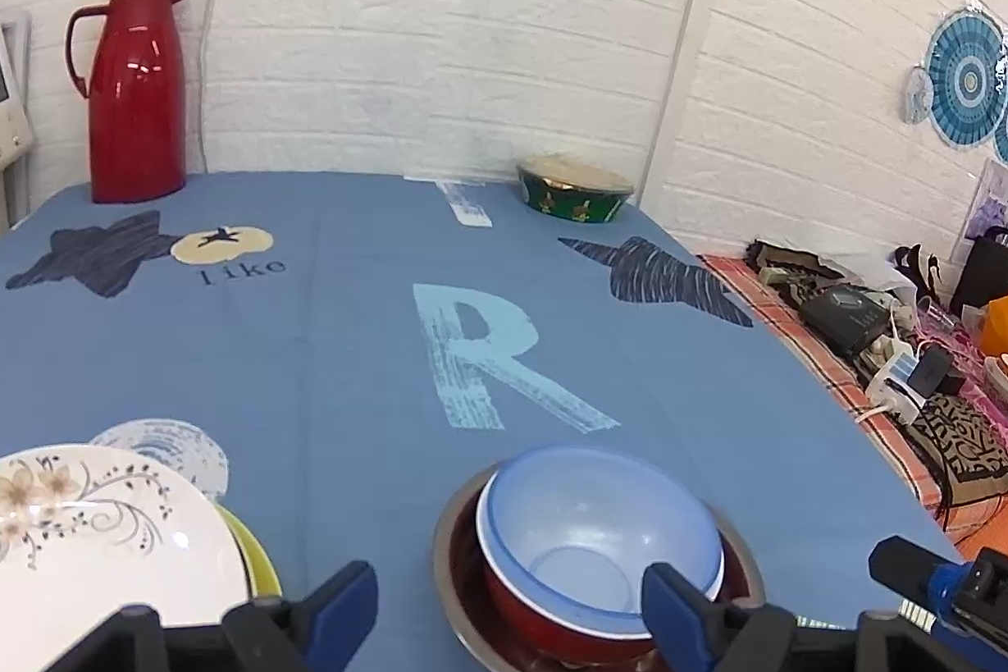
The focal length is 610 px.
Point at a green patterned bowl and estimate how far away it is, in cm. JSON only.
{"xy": [573, 189], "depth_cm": 73.0}
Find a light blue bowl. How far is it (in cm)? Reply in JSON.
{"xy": [599, 528], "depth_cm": 29.4}
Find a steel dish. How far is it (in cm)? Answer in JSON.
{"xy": [471, 635], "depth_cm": 21.5}
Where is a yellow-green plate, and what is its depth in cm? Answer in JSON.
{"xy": [257, 560], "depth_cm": 24.2}
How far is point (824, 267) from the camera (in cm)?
103.6
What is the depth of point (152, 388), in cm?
35.0
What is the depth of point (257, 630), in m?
0.084
